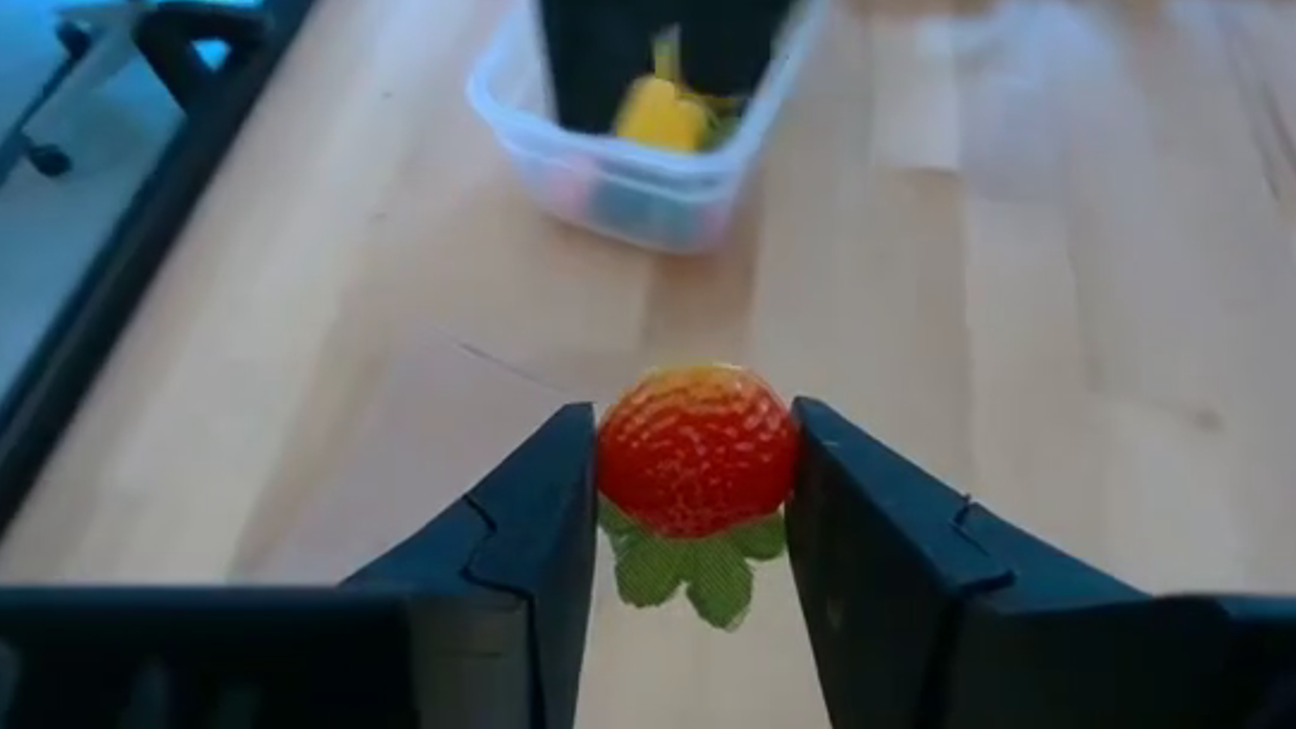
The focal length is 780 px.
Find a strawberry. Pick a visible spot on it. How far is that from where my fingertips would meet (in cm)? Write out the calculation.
Where the fingertips would meet: at (696, 440), depth ~ 11.0 cm
Strawberry: at (699, 431), depth ~ 9.4 cm
Forward = object depth - fingertip depth = 9.4 - 11.0 = -1.6 cm
Right of the fingertips ~ -0.1 cm
Down from the fingertips ~ -0.4 cm
Straight-line distance = sqrt(forward**2 + right**2 + down**2) = sqrt((-1.6)**2 + (-0.1)**2 + (-0.4)**2) = 1.7 cm
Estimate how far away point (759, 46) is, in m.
0.164
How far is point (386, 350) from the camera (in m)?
0.348
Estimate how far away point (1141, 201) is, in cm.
35.9
